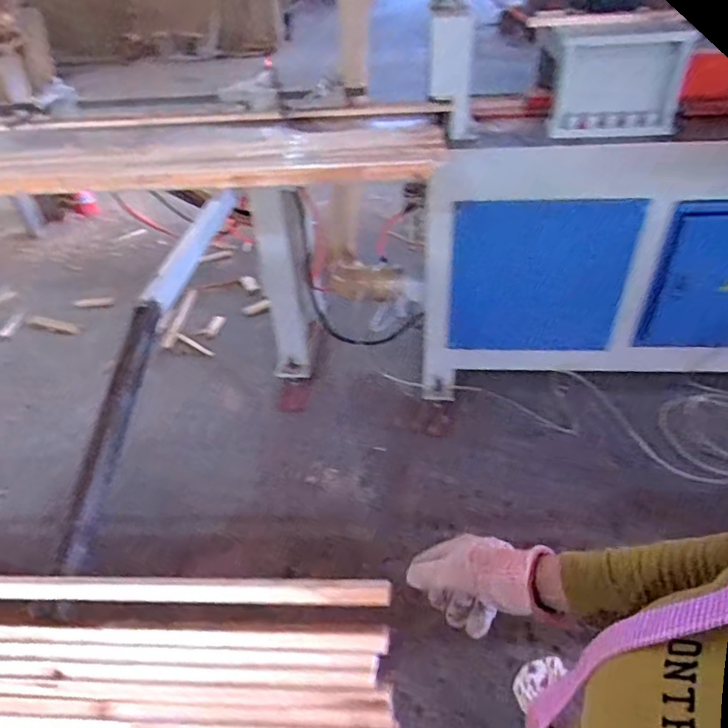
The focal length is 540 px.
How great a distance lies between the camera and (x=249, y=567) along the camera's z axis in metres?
1.618

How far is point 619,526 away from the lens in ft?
5.329

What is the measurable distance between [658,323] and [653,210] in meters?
0.410

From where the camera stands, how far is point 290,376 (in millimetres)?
2257

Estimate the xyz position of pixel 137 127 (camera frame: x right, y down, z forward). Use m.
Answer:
(-0.857, -0.896, 2.063)

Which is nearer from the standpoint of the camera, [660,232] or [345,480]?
[660,232]

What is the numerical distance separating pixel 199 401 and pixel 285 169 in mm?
1280

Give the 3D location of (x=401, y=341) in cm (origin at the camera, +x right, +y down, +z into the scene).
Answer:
(15.2, -9.2, 222.0)

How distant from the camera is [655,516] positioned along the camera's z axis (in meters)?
1.627

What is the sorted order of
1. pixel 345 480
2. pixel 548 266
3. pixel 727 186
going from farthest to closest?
pixel 345 480, pixel 548 266, pixel 727 186

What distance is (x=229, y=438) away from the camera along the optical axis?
209.9cm

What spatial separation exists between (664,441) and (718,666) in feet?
5.574

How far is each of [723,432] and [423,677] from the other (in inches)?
47.94

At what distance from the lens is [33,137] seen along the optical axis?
2.076 metres

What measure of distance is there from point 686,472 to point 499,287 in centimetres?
80.4

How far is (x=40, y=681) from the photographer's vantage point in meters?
0.617

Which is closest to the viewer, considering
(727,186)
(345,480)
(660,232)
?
(727,186)

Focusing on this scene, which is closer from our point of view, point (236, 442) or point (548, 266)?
point (548, 266)

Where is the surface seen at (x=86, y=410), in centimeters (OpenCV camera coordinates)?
(-114.2, 19.0, 224.4)

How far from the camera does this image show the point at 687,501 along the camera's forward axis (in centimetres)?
162.3

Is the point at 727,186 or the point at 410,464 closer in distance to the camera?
the point at 727,186

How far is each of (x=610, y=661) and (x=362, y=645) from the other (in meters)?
0.388

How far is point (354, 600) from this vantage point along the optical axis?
0.634 metres
